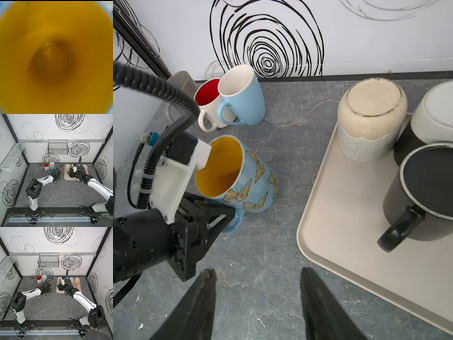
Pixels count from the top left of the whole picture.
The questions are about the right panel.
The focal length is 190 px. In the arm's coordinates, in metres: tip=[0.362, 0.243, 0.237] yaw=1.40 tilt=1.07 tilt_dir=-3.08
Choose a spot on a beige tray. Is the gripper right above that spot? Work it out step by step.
Beige tray: pixel (345, 265)
Where the gripper would land: (314, 287)
Error right in the image ≈ 0.047 m
Error up in the image ≈ 0.025 m
Image right, in the arm's axes = (cos(yaw), sin(yaw)) = (cos(1.40), sin(1.40)) = (0.170, 0.985)
Image up, in the arm's axes = (-sin(yaw), cos(yaw)) = (-0.985, 0.170)
Move = error right × image right + error up × image up = 0.047 × (0.170, 0.985) + 0.025 × (-0.985, 0.170) = (-0.017, 0.051) m
Goal = tip + move = (0.362, 0.243) + (-0.017, 0.051) = (0.345, 0.294) m
Length of the move = √((-0.017)² + 0.051²) = 0.054 m
Lined up (within 0.02 m)? 0.054 ≥ 0.02, so no
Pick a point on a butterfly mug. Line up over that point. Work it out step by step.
Butterfly mug: pixel (253, 179)
Where the gripper would land: (314, 287)
Error right in the image ≈ -0.049 m
Error up in the image ≈ 0.117 m
Image right, in the arm's axes = (cos(yaw), sin(yaw)) = (cos(1.40), sin(1.40)) = (0.170, 0.985)
Image up, in the arm's axes = (-sin(yaw), cos(yaw)) = (-0.985, 0.170)
Move = error right × image right + error up × image up = -0.049 × (0.170, 0.985) + 0.117 × (-0.985, 0.170) = (-0.124, -0.028) m
Goal = tip + move = (0.362, 0.243) + (-0.124, -0.028) = (0.238, 0.215) m
Length of the move = √((-0.124)² + (-0.028)²) = 0.127 m
Lined up before moving (within 0.02 m)? 0.127 ≥ 0.02, so no
